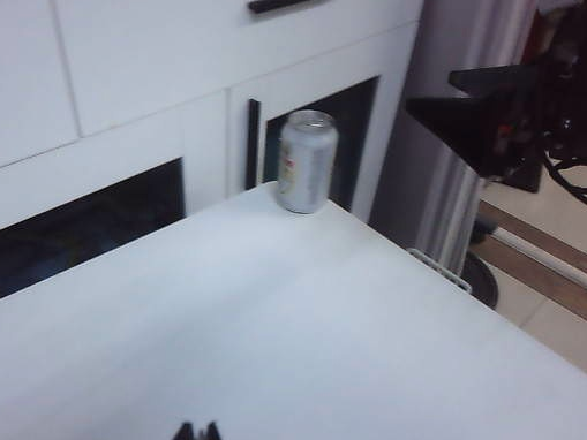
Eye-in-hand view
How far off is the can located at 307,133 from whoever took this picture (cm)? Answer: about 58.7 cm
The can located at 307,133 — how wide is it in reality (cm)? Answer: about 6.2 cm
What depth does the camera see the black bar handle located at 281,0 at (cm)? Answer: about 61.2 cm
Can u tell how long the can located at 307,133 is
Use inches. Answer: about 4.9 in
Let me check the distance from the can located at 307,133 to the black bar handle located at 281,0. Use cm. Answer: about 16.3 cm
